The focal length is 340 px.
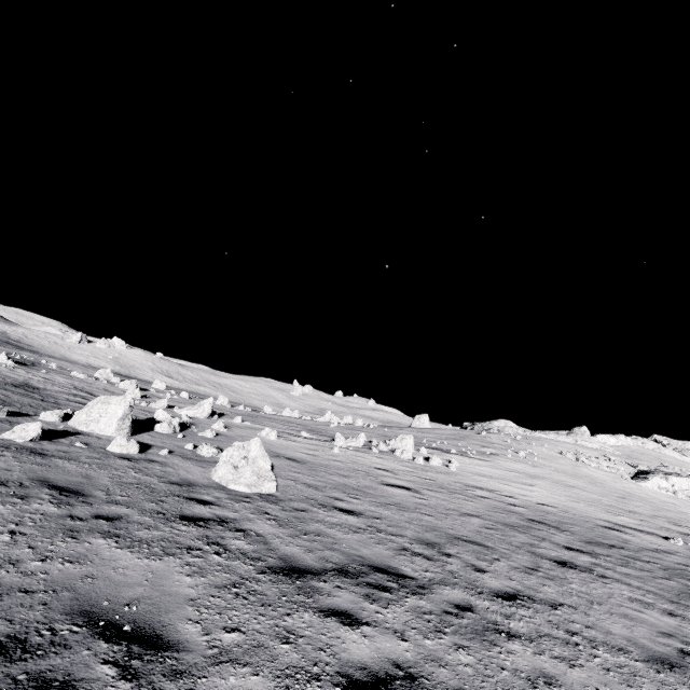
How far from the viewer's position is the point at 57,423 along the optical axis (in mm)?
11078

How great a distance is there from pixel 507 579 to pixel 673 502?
37595 mm

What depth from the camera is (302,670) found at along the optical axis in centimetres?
332

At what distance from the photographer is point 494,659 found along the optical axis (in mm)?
4273

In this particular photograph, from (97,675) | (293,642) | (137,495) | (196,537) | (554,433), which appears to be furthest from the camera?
(554,433)

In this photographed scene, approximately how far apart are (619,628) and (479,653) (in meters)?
3.76

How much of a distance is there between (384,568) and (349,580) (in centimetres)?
104

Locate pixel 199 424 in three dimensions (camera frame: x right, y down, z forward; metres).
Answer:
(-7.85, 4.29, 18.67)

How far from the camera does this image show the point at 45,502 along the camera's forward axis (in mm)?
5402

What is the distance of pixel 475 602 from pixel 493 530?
5.72 meters

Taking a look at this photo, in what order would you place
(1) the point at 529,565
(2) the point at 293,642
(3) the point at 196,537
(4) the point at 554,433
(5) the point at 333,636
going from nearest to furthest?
(2) the point at 293,642 → (5) the point at 333,636 → (3) the point at 196,537 → (1) the point at 529,565 → (4) the point at 554,433

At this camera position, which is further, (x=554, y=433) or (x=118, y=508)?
(x=554, y=433)

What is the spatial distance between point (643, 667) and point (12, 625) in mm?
7718

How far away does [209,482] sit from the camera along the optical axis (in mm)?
8727

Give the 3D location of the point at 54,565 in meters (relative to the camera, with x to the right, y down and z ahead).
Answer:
(-3.31, 2.51, 3.93)

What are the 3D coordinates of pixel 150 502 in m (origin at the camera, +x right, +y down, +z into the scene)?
(-3.65, 2.97, 6.48)

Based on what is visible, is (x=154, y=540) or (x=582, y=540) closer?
(x=154, y=540)

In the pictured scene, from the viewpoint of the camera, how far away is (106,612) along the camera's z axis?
134 inches

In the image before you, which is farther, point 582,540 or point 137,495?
point 582,540

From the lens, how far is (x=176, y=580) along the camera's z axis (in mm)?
4250

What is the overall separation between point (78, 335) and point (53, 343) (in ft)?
18.9

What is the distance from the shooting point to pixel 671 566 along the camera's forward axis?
37.1 ft

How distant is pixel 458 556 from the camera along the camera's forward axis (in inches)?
302
